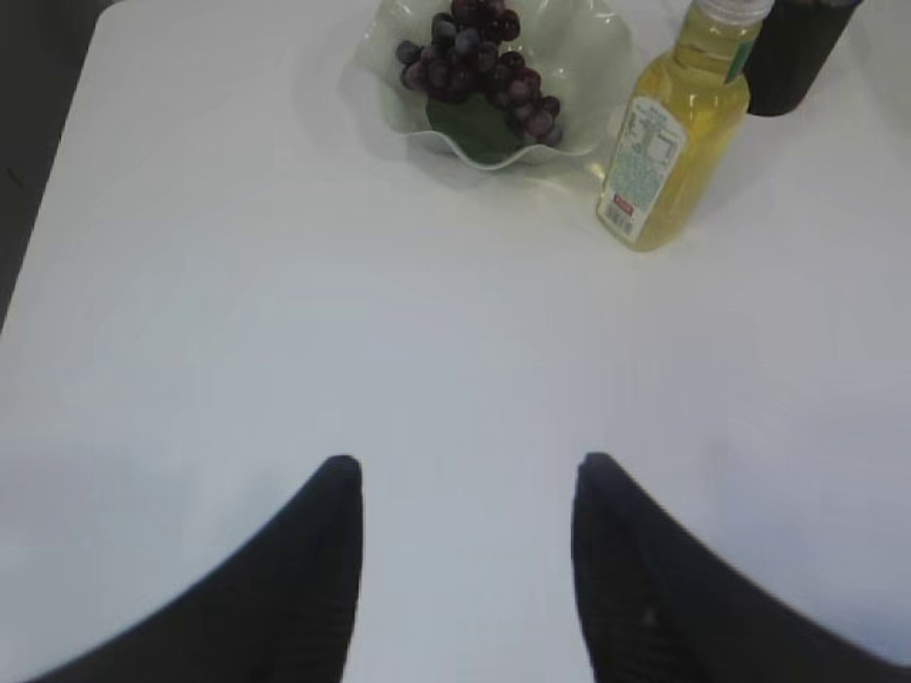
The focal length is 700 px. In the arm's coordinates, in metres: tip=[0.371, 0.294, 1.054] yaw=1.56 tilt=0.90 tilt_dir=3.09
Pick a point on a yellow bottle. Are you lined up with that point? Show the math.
Yellow bottle: at (691, 96)
Spot straight below the gripper: (429, 657)
Error right in the picture ≈ 0.139 m
Error up in the picture ≈ 0.279 m
Picture right, in the arm's axes = (cos(yaw), sin(yaw)) = (cos(1.56), sin(1.56)) = (0.011, 1.000)
Picture up, in the arm's axes = (-sin(yaw), cos(yaw)) = (-1.000, 0.011)
Move = error right * picture right + error up * picture up = 0.139 * (0.011, 1.000) + 0.279 * (-1.000, 0.011) = (-0.277, 0.142) m
New position = tip + move = (0.371, 0.294) + (-0.277, 0.142) = (0.094, 0.436) m
Distance to move = sqrt((-0.277)^2 + 0.142^2) = 0.311 m
Lined up (within 0.02 m)? 0.311 >= 0.02, so no
